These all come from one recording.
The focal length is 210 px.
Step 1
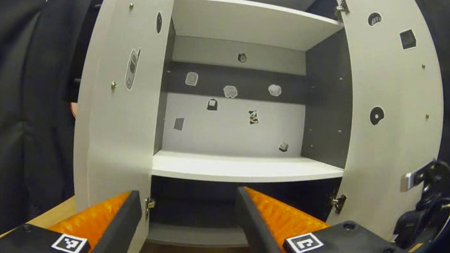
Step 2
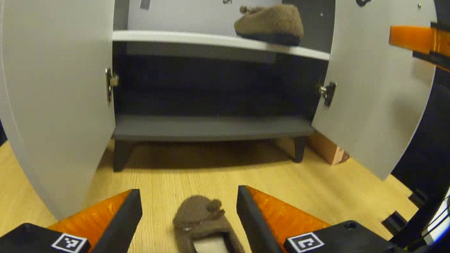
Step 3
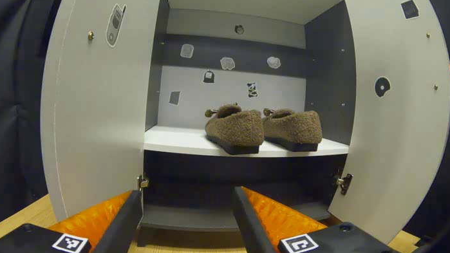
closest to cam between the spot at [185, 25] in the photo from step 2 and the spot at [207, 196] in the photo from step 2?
the spot at [207, 196] in the photo from step 2

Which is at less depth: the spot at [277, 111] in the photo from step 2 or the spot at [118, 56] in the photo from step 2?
The spot at [118, 56] in the photo from step 2 sits closer.

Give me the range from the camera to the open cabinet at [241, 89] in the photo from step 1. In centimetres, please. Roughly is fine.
Looks like 74 cm.

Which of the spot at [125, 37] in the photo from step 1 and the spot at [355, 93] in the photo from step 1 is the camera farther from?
I think the spot at [355, 93] in the photo from step 1.

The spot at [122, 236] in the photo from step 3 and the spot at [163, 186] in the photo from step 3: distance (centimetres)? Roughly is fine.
Approximately 55 cm.

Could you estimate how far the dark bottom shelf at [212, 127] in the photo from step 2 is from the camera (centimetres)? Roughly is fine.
I'd estimate 46 cm.

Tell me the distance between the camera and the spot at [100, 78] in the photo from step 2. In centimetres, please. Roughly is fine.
It's about 28 cm away.

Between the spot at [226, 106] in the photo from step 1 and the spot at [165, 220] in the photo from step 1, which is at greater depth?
The spot at [226, 106] in the photo from step 1, it's more distant.

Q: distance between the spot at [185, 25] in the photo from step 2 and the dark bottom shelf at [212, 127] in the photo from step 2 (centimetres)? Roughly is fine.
It's about 41 cm.

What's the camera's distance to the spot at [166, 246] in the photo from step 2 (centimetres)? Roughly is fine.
30 cm.

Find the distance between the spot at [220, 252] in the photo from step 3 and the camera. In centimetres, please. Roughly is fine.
Looks like 48 cm.

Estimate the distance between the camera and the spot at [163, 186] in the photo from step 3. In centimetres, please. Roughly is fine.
I'd say 61 cm.

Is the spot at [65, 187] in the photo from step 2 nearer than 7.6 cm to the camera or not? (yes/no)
No.

